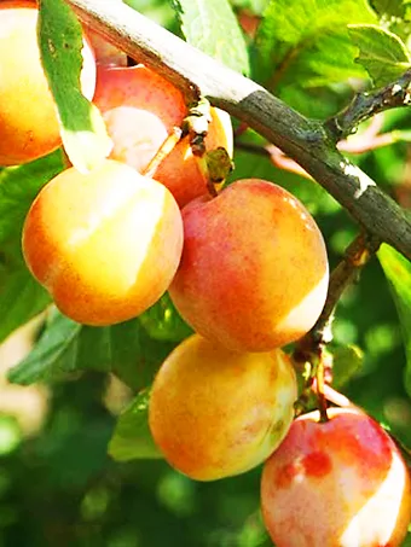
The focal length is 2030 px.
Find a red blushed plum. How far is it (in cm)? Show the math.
Pixel: (250, 267)
Edges: (248, 179), (254, 350)
Span in pixels = √((254 − 248)² + (350 − 179)²) = 171 px
True span ≈ 3.9 cm
Depth = focal length × true span / span in pixels = 2030 × 3.9 / 171 = 46.3 cm
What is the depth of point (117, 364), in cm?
60.4
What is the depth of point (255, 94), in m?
0.471
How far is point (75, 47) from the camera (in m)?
0.449
